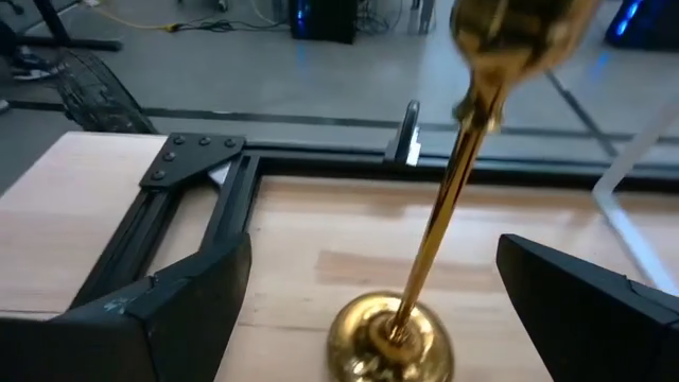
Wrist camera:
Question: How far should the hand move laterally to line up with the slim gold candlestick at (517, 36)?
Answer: Right 0.020 meters

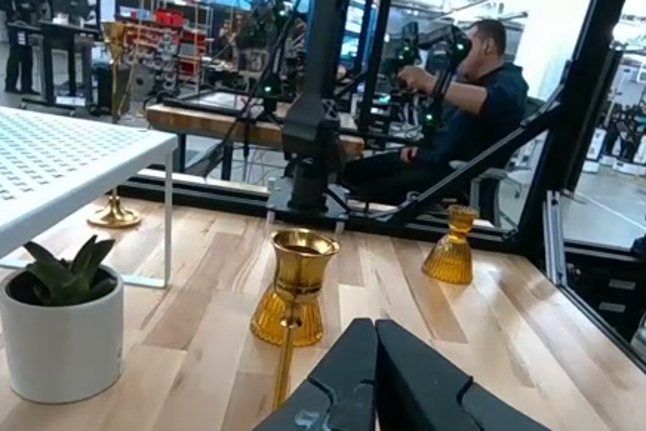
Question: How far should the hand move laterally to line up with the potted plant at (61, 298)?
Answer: Left 0.195 meters

